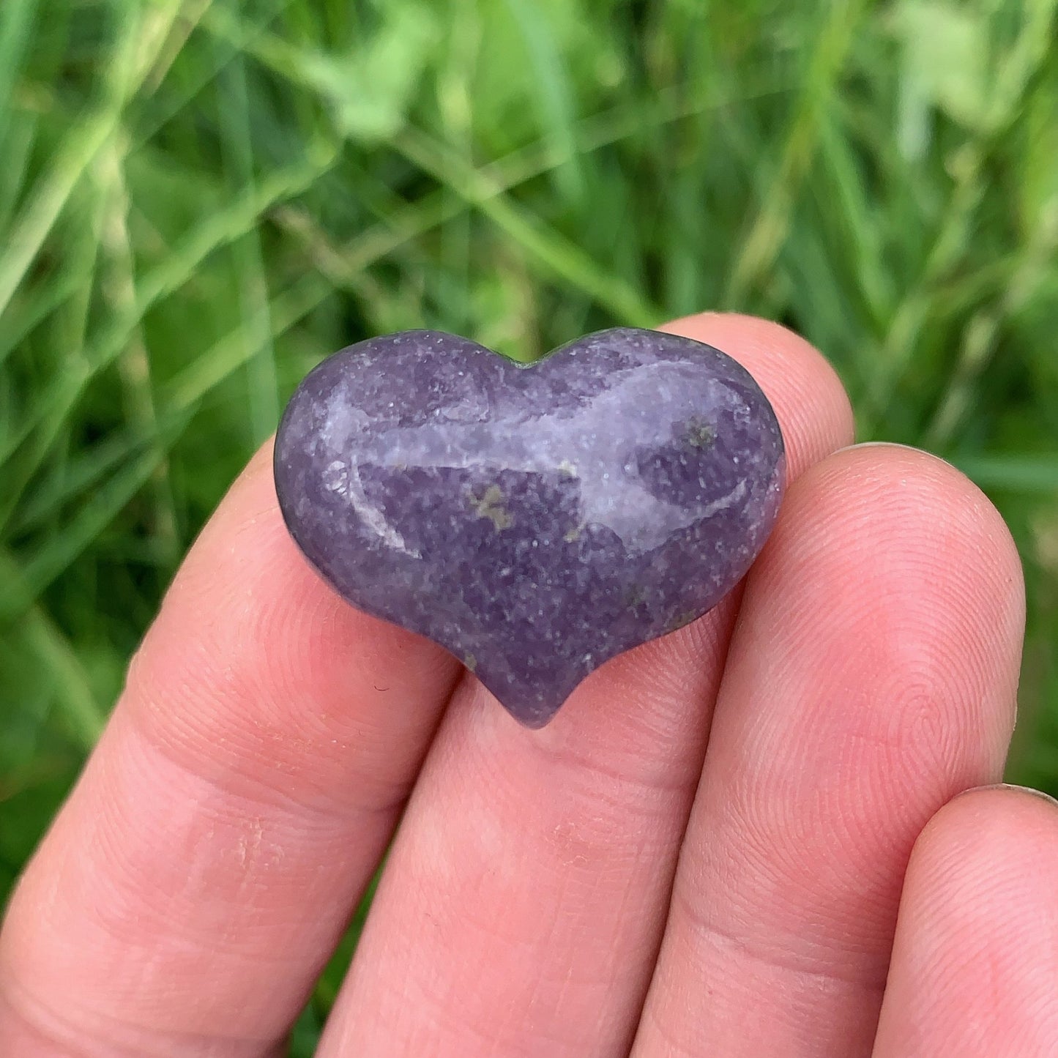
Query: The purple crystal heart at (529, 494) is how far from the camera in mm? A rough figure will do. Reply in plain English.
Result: The camera is separated from the purple crystal heart at (529, 494) by 99 mm.
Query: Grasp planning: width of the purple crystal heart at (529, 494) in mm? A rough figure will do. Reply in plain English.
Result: Measured across, the purple crystal heart at (529, 494) comes to 30 mm.
